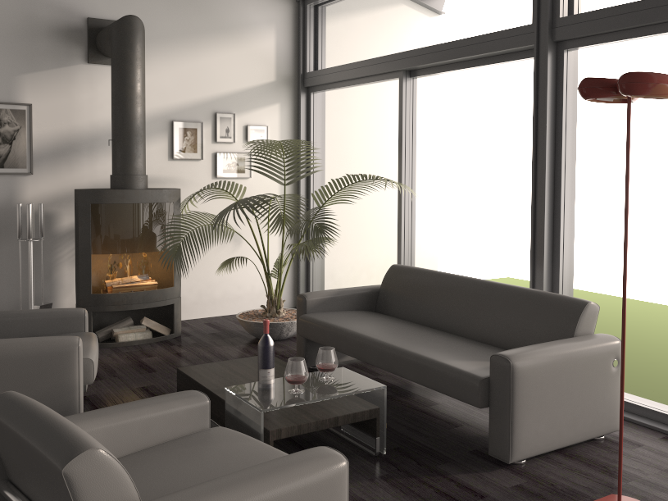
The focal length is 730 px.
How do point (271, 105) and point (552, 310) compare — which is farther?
point (271, 105)

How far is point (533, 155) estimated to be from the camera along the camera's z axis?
4596mm

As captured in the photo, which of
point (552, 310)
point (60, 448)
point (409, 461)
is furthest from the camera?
point (552, 310)

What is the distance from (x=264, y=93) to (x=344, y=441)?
4126 mm

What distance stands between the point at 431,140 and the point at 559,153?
3.72m

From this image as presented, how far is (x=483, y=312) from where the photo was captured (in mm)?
4423

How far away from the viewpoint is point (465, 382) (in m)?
3.58

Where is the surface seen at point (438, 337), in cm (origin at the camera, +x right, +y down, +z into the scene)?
(63, 52, 437)

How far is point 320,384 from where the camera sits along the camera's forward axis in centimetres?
364

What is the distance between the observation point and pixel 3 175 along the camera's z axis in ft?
19.4

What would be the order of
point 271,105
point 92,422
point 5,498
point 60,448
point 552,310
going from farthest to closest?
point 271,105 → point 552,310 → point 92,422 → point 5,498 → point 60,448

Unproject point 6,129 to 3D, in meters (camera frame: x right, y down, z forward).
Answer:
(-2.63, -0.98, 5.87)

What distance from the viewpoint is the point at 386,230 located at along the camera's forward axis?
795 centimetres

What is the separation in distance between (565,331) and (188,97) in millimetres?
4185

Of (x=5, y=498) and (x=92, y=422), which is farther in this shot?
(x=92, y=422)

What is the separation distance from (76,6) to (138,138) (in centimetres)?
133

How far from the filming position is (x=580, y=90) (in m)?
2.86

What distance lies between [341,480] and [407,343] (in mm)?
1967

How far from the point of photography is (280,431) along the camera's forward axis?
10.9 ft

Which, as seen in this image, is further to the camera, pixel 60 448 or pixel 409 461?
pixel 409 461

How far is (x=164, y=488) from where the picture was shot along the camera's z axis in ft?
7.74

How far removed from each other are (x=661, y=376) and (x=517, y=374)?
2118 mm

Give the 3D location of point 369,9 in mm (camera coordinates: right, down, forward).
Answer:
(373, -2557, 7559)
